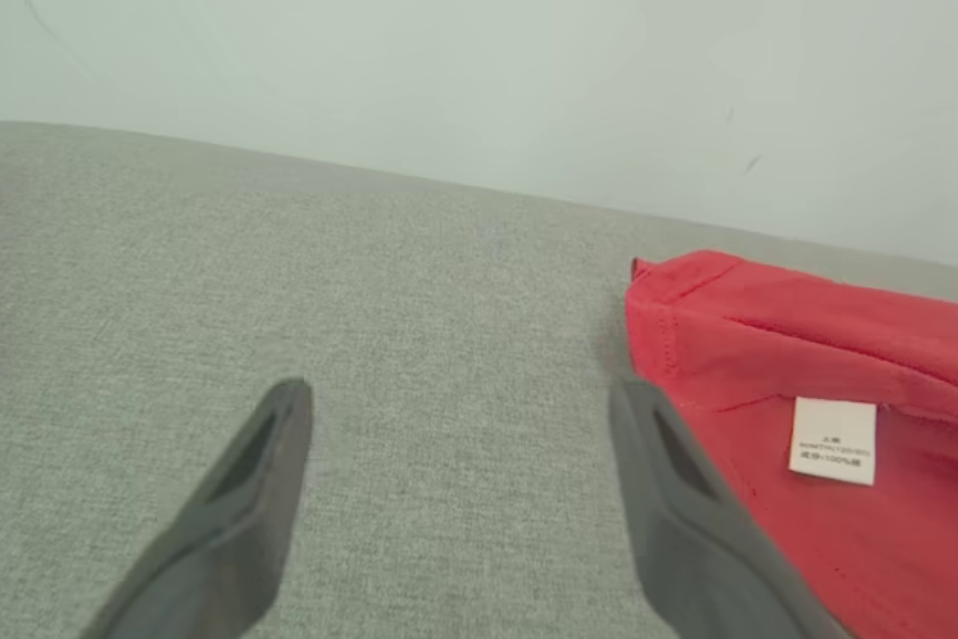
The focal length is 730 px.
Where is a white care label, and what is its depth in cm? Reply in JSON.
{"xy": [835, 430], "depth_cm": 24.4}
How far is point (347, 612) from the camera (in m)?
0.19
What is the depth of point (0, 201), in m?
0.33
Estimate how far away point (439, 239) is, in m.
0.36
